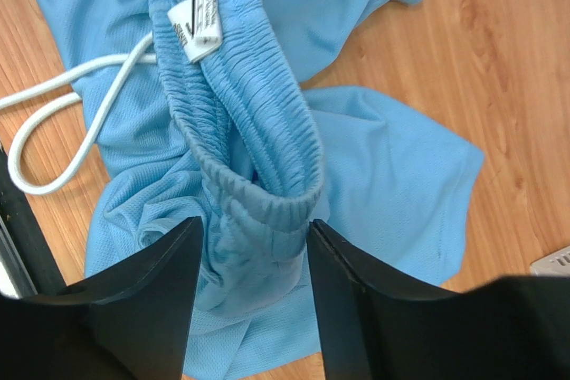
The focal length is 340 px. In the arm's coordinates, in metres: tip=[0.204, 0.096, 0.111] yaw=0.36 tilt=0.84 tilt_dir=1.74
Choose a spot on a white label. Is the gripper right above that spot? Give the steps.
White label: pixel (197, 24)
Spot straight below the gripper: (251, 227)
Offset right in the image ≈ -0.020 m
Offset up in the image ≈ 0.106 m
Image right, in the arm's axes = (cos(yaw), sin(yaw)) = (cos(0.36), sin(0.36)) = (0.936, 0.352)
Image up, in the arm's axes = (-sin(yaw), cos(yaw)) = (-0.352, 0.936)
Move = offset right × image right + offset up × image up = -0.020 × (0.936, 0.352) + 0.106 × (-0.352, 0.936) = (-0.056, 0.092) m
New position = tip + move = (0.204, 0.096) + (-0.056, 0.092) = (0.148, 0.188) m
Distance to move = √((-0.056)² + 0.092²) = 0.108 m
Lined up (within 0.02 m)? 0.108 ≥ 0.02, so no
